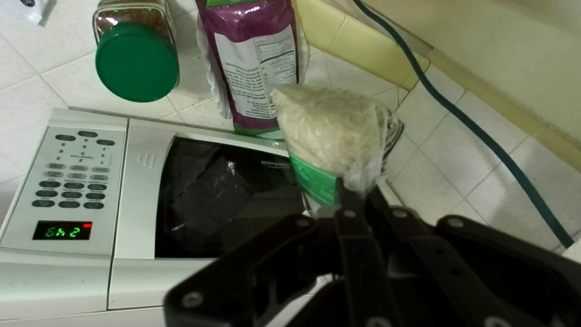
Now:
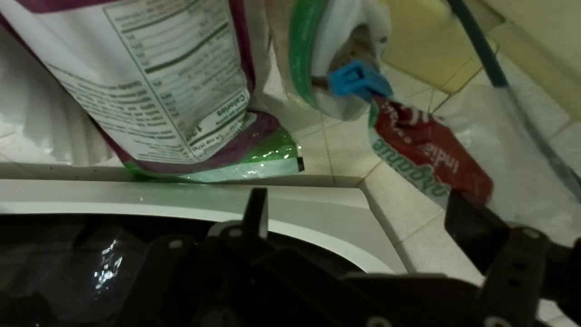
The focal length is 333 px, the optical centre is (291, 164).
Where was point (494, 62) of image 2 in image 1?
[414, 62]
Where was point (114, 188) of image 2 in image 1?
[229, 134]
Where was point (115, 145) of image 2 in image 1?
[234, 108]
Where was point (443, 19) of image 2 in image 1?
[391, 46]
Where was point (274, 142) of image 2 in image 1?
hidden
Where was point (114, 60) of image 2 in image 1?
[251, 58]
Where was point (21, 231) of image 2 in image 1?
[189, 150]
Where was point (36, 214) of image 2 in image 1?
[196, 142]
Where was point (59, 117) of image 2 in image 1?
[216, 91]
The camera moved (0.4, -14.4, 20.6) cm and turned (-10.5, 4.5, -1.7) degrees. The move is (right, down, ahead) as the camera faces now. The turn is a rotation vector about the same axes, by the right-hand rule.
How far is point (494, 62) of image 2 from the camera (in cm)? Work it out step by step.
Same point in image 1: (414, 62)
Lens distortion: small
With the camera's turn undone = (414, 62) rotated by (10.5, -4.5, 1.7) degrees = (397, -2)
Disparity in x = 397 - 494 = -97 px
Pixels from centre = 397 - 291 = 106 px
Depth = (focal length · move right - pixels from centre · move ahead) / disparity = (333 · 0.4 - 106 · 20.6) / (-97) = (133.2 - 2183.6) / (-97) = -2050.4 / (-97) = 21.1 cm
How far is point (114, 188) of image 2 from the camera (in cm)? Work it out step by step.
Same point in image 1: (229, 134)
Lens distortion: small
With the camera's turn undone = (229, 134) rotated by (10.5, -4.5, 1.7) degrees = (201, 67)
Disparity in y = 67 - 188 = -121 px
Pixels from centre = 67 - 164 = -97 px
Depth = (focal length · move down - pixels from centre · move ahead) / disparity = (333 · (-14.4) - (-97) · 20.6) / (-121) = (-4795.2 - (-1998.2)) / (-121) = -2797 / (-121) = 23.1 cm
